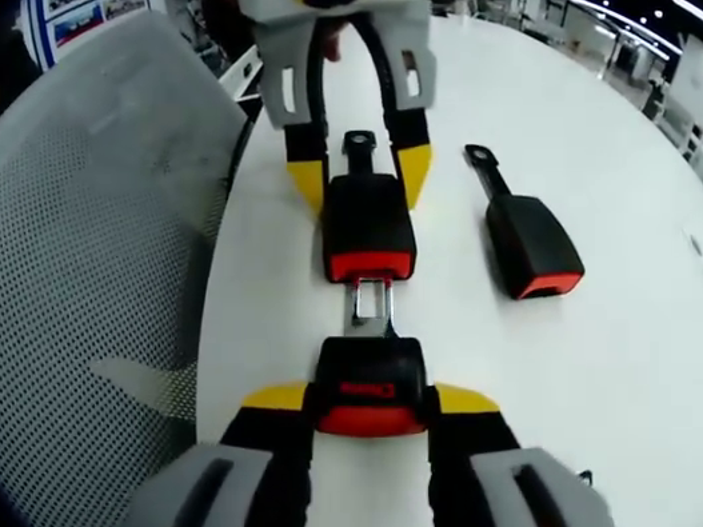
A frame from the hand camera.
How much farther away does the surface at (x=188, y=58) sit than the surface at (x=544, y=386)? Report lengths in centimeters. A rough figure will do.
Answer: About 6 cm
Could you work out the distance between the surface at (x=375, y=426) and the surface at (x=498, y=160)? Report lengths in centimeters. A rough figure will do.
Answer: About 24 cm
distance from camera to the surface at (x=250, y=164)? Report lengths in centimeters. A rough figure will do.
Answer: About 23 cm
Let me check the distance from the surface at (x=250, y=164) to the surface at (x=544, y=386). Report lengths in centimeters. A rough figure will do.
Answer: About 28 cm
From the surface at (x=191, y=374), how far is the surface at (x=188, y=58)? Report lengths in centimeters. A rough figure will do.
Answer: About 28 cm
Tell me the distance from the viewpoint to the surface at (x=498, y=160). Report lengths in centimeters. A rough figure will do.
Answer: About 23 cm
Estimate the distance from the camera to the surface at (x=375, y=426). Report lengths in centimeters. A rough figure will do.
Answer: About 10 cm
